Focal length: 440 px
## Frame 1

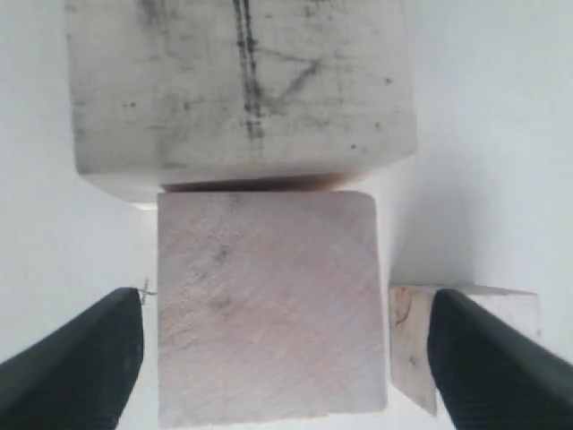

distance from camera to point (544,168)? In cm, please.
19.9

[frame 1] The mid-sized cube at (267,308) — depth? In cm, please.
10.9

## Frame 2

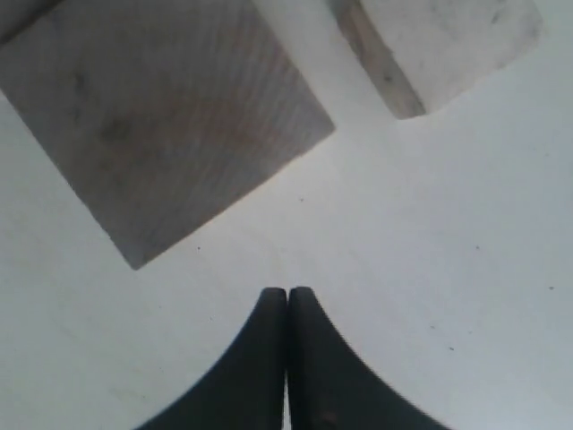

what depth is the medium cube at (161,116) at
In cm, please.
10.2

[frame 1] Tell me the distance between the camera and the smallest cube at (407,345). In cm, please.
16.4

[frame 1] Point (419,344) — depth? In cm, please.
15.3

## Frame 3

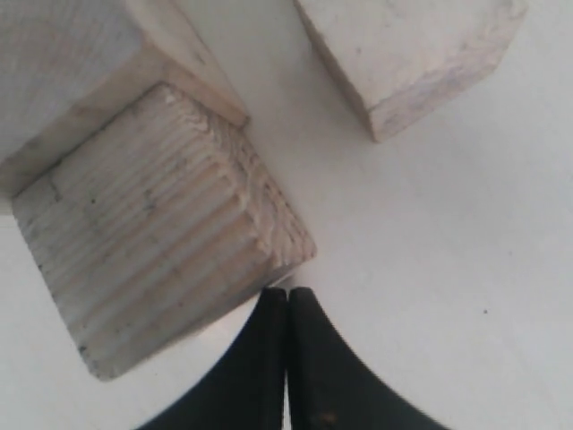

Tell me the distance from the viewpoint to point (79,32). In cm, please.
8.8

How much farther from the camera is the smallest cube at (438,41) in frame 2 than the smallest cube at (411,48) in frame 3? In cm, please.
2.6

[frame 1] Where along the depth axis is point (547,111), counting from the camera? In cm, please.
20.3

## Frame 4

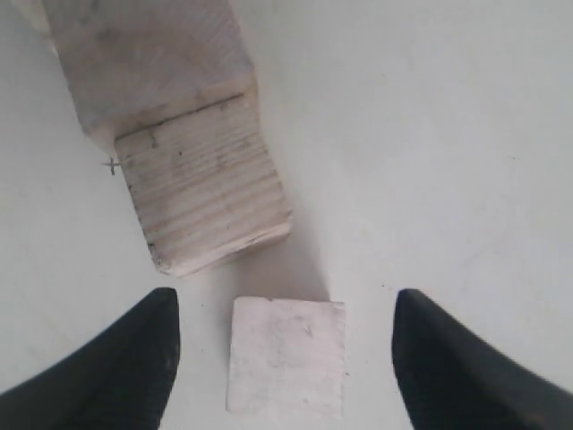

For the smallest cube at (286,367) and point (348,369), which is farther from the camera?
point (348,369)

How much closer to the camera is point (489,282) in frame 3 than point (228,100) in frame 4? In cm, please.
3.7

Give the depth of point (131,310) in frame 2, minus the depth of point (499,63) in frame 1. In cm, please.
-3.0

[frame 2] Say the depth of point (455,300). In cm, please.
16.6

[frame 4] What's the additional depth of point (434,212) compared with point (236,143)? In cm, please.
4.4

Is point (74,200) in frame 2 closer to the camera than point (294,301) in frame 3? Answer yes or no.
No.

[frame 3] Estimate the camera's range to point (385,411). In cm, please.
6.5

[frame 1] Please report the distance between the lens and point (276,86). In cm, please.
10.0

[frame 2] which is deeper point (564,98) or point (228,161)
point (564,98)

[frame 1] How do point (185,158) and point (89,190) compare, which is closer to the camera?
point (185,158)

